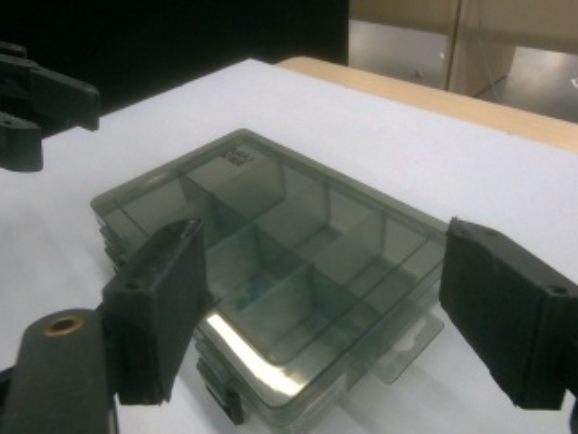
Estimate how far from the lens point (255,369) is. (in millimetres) It's roughly 160 millimetres from the lens.
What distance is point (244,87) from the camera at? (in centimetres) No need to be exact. Approximately 51 centimetres.
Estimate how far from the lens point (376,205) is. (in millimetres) Close to 242 millimetres.
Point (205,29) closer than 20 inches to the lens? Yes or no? No
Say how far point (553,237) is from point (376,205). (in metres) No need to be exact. ~0.12 metres
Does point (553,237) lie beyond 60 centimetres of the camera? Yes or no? No
